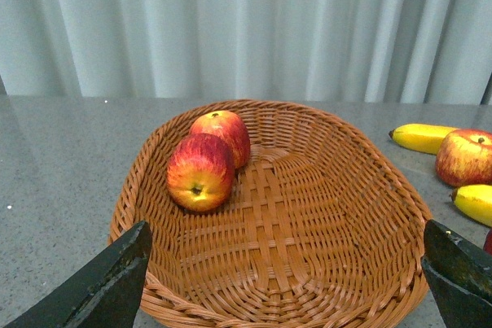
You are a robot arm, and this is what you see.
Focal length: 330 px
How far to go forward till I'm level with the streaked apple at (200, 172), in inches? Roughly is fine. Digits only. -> 7
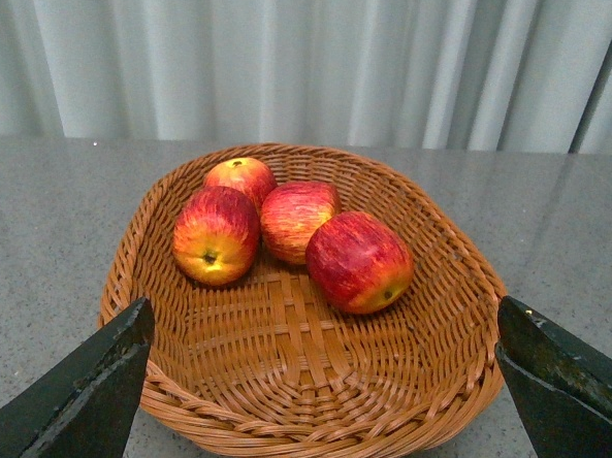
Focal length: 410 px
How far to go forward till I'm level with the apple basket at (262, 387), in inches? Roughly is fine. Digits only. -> 3
